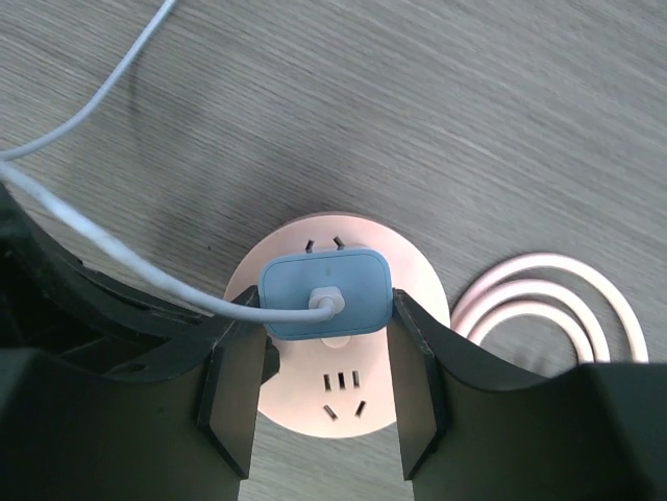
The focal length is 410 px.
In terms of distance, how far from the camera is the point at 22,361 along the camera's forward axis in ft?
0.123

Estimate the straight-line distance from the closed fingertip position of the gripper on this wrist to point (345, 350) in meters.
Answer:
0.039

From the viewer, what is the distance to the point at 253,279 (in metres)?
0.176

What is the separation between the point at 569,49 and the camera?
0.216 m

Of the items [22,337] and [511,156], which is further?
[511,156]

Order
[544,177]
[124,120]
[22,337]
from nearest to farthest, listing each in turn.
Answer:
1. [22,337]
2. [124,120]
3. [544,177]

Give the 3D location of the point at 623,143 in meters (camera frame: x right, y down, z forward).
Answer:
(0.158, -0.058, 0.221)

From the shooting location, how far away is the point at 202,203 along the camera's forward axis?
200 millimetres

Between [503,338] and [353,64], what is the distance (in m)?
0.163

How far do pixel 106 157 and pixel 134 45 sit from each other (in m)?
0.055

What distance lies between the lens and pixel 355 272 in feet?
0.425

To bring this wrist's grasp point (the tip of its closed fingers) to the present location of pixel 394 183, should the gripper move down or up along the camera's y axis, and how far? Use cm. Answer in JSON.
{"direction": "up", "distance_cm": 5.2}

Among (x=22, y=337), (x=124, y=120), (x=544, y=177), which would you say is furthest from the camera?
(x=544, y=177)

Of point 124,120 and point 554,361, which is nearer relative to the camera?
point 124,120

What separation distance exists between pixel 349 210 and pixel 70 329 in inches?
5.49

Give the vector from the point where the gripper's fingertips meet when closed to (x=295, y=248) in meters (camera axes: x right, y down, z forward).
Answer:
(-0.014, -0.018, 0.023)

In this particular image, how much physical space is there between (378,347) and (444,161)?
0.102 meters

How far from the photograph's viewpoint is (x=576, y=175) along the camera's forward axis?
21.9 cm

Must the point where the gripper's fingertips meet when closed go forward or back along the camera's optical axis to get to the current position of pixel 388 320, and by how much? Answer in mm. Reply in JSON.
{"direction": "back", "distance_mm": 19}

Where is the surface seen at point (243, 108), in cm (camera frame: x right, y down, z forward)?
(-4.5, -7.0, 20.1)

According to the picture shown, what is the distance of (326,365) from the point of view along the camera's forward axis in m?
0.178

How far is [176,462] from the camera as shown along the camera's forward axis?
0.068 metres

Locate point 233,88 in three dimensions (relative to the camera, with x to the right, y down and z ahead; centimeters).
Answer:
(-5.0, -8.0, 20.0)

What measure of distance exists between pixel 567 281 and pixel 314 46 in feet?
0.596

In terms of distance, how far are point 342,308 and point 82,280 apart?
0.234 feet

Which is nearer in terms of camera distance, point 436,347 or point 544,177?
point 436,347

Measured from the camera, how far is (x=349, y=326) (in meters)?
0.130
